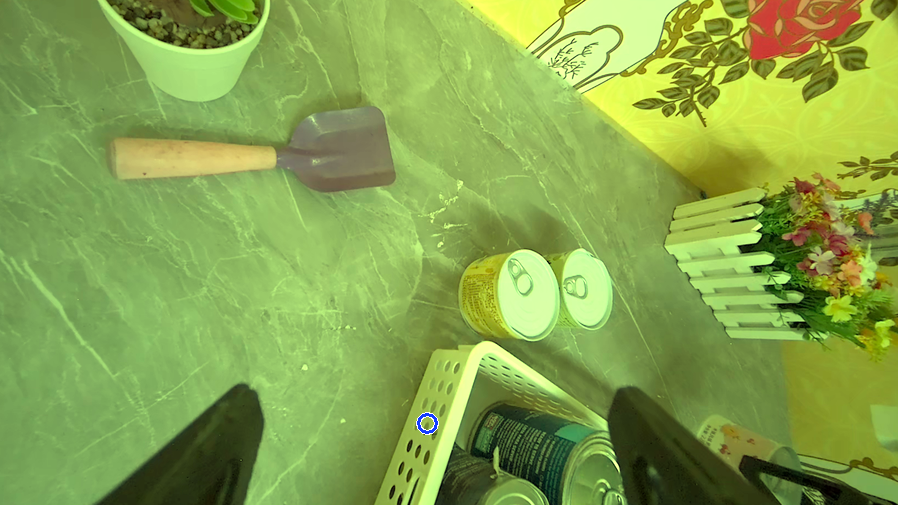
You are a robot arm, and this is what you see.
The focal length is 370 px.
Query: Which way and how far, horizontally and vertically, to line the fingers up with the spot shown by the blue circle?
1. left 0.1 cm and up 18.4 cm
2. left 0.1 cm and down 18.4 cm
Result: 2.
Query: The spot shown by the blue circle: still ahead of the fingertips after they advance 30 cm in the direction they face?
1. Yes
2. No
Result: 2.
